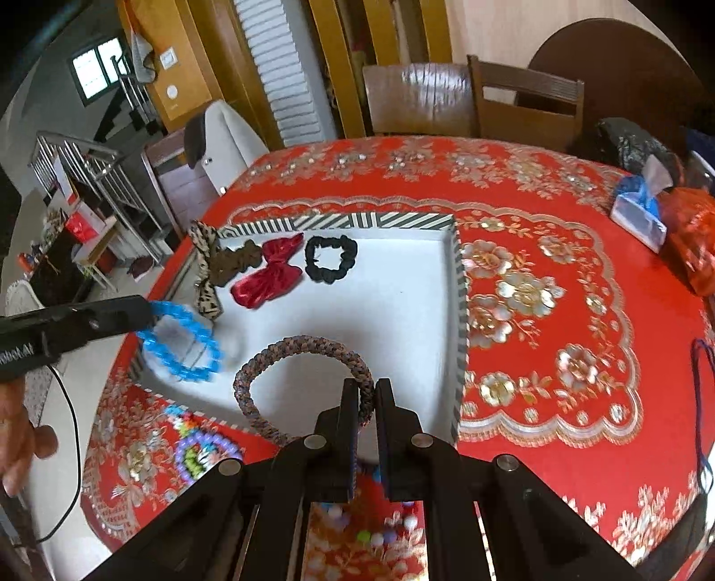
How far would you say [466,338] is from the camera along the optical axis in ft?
0.589

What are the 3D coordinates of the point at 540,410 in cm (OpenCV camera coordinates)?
(14.0, 7.3, 17.4)

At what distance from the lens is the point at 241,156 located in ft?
2.284

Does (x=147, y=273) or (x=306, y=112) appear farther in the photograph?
(x=147, y=273)

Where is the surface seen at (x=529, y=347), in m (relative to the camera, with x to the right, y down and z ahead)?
(0.144, 0.026, 0.203)

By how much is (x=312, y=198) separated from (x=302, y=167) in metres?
0.131

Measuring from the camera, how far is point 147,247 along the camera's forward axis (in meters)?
1.695

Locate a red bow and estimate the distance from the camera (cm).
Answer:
(268, 277), 26.8 cm

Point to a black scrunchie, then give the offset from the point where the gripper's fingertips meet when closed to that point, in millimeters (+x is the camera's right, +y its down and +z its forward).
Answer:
[330,258], offset (-33, -99, 163)

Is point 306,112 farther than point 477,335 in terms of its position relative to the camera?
Yes

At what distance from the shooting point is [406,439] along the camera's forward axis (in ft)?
0.271

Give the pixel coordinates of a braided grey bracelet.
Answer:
(295, 357)

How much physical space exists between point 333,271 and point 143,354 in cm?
24.1

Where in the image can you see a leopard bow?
(206, 272)

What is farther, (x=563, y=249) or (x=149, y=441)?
(x=563, y=249)

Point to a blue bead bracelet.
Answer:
[187,342]

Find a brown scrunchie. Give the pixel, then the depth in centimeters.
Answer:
(237, 261), 30.3 centimeters

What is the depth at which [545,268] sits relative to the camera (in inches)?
9.56

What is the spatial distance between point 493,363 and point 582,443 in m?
0.108

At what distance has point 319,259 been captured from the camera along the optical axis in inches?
11.62

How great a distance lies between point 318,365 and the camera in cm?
22.7

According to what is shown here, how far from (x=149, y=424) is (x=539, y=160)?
2.331 ft

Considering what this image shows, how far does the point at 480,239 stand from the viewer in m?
0.279
